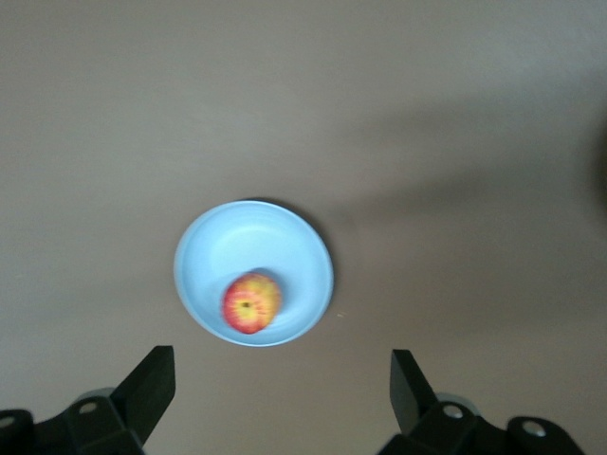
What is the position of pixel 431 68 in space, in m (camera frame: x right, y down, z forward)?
(0.141, -0.184, 0.413)

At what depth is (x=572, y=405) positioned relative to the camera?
515mm

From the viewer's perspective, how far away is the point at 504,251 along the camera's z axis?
1.522 ft

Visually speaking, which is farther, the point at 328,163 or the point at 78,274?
the point at 78,274

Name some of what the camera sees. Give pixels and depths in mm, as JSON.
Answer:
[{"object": "apple", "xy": [251, 301], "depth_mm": 435}, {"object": "plate", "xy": [238, 242], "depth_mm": 478}]

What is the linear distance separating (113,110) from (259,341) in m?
0.35

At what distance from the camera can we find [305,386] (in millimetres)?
535

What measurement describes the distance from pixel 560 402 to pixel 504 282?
207mm

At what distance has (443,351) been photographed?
50.6 cm

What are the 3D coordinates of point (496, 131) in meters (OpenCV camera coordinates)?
(0.222, -0.117, 0.427)

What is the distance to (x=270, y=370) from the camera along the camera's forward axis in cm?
53.3

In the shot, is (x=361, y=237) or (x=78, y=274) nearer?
(x=361, y=237)

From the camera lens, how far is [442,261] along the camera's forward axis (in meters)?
0.47

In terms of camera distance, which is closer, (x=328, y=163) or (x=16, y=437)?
(x=16, y=437)

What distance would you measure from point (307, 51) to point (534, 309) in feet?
1.43

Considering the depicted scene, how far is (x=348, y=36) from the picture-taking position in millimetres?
410

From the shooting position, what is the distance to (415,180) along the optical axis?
44.7cm

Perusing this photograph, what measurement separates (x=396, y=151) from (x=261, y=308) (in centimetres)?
24.8
